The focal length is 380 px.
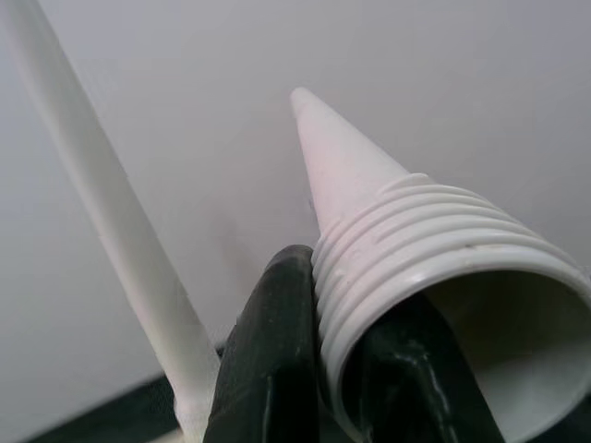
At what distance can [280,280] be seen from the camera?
0.221ft

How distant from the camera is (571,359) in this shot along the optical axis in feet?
0.219

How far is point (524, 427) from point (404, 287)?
0.141 feet

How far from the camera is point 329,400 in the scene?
64mm

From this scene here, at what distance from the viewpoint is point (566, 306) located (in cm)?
6.6

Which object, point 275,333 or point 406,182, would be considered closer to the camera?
point 275,333

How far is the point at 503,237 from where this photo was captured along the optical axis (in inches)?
2.35

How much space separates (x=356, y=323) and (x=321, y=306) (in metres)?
0.011

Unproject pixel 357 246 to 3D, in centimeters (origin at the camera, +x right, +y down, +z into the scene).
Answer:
(1.1, 0.5, 6.7)

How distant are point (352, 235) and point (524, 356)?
42 millimetres

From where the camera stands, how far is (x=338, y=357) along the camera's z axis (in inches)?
2.39

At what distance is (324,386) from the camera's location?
0.064 m

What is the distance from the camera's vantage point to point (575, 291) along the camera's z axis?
0.062 meters

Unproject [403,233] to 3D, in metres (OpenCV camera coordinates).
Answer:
(0.018, 0.003, 0.062)

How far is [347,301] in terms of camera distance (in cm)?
6.1

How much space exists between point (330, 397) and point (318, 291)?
1.8cm

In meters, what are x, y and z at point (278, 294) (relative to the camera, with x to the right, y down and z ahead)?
(-0.003, 0.013, 0.063)

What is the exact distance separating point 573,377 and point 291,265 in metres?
0.055
